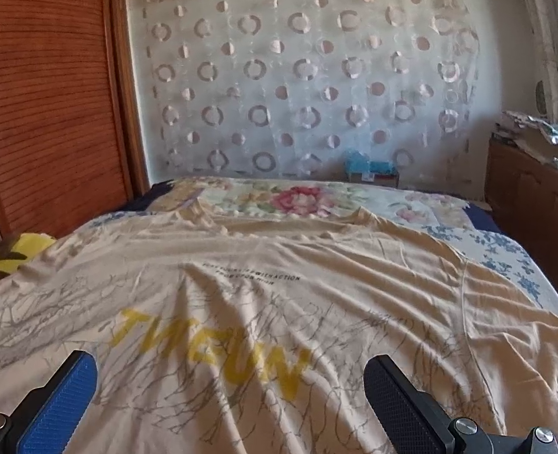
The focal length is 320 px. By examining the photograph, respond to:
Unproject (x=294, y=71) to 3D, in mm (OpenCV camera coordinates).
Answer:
(127, -988, 1913)

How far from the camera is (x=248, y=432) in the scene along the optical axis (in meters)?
0.156

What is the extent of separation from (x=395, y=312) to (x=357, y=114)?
6.318 ft

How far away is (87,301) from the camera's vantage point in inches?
10.82

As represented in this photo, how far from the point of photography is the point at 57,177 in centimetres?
90.7

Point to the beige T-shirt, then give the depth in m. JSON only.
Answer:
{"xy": [265, 359], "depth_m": 0.216}

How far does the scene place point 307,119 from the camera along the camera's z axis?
2026mm

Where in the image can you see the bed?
(518,270)

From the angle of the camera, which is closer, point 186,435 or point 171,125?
point 186,435

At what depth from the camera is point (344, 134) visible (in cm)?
202.6

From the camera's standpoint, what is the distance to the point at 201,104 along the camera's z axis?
2.080m

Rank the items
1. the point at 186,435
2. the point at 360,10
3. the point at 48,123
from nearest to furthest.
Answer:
1. the point at 186,435
2. the point at 48,123
3. the point at 360,10

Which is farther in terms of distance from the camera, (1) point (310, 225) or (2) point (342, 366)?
(1) point (310, 225)

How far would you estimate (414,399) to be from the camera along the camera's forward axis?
76 millimetres

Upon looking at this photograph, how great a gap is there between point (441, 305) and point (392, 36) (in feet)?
6.582

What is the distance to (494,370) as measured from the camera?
0.177 metres

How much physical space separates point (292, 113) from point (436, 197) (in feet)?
3.537

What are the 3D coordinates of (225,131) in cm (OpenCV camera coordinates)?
(-34.9, -65.6, 213.7)

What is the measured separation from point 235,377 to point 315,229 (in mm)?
247
